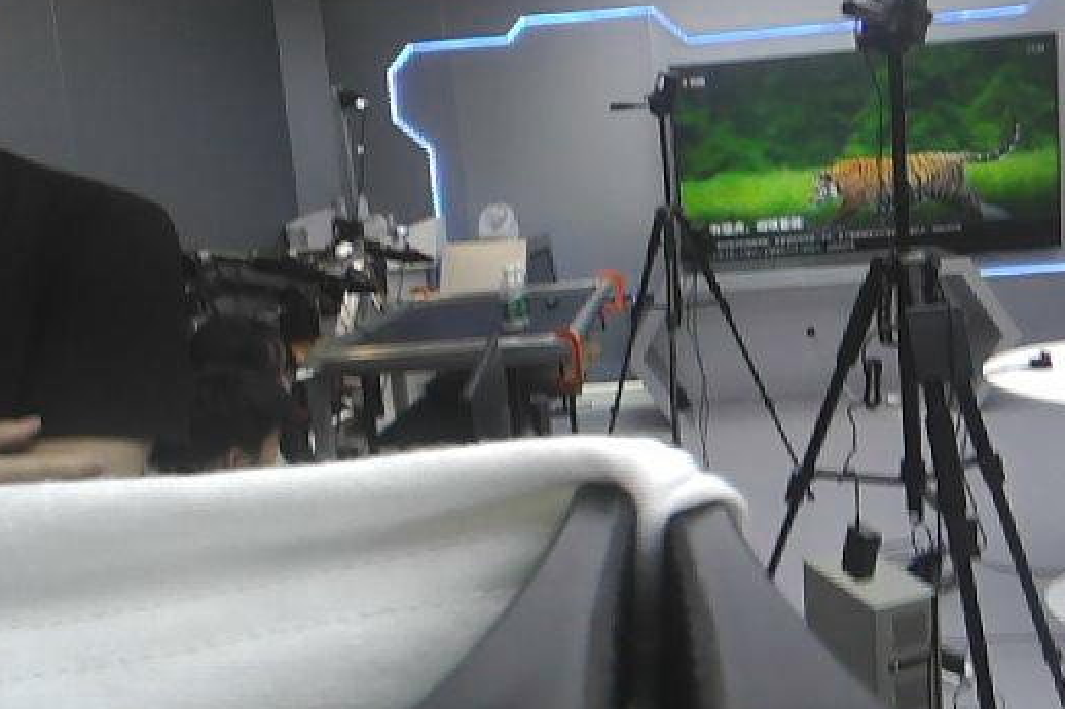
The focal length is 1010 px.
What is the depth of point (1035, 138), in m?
5.175
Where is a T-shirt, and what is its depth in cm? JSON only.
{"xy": [83, 288], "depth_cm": 88.1}
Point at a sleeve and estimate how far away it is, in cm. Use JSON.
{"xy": [109, 360], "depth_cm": 86.9}
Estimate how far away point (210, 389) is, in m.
1.590
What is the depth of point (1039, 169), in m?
5.177
